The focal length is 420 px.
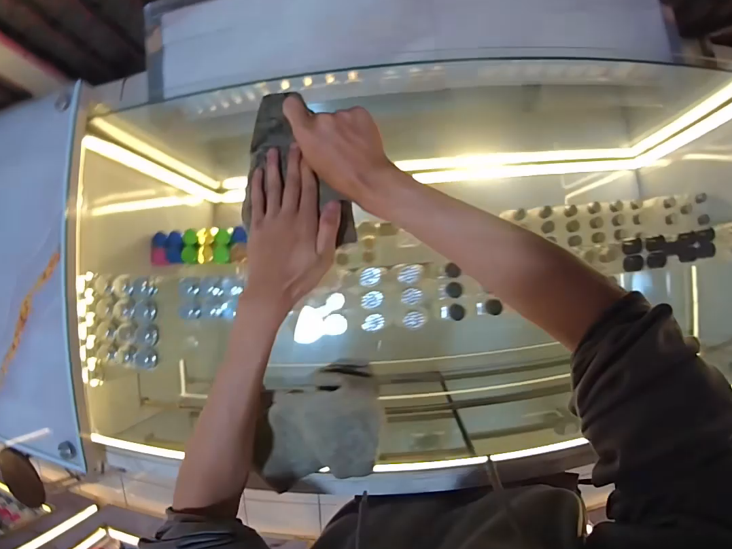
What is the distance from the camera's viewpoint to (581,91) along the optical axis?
0.873m

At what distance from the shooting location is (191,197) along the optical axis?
2.943ft

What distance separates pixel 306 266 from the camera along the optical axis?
16.01 inches

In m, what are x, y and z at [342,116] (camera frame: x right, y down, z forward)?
(-0.021, -0.151, 0.382)

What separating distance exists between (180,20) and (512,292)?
2.515 feet

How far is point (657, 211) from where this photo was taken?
2.188 feet

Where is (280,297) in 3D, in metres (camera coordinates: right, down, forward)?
(-0.082, 0.023, 0.400)

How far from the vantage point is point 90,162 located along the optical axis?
0.663 meters

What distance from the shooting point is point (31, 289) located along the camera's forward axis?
0.424m

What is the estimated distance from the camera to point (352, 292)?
605 millimetres

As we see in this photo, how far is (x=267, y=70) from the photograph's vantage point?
0.679 meters

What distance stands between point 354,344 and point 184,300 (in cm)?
47.3

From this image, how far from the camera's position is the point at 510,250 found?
34.7 centimetres

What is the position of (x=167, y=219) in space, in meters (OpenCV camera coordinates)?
(-0.401, -0.105, 0.774)
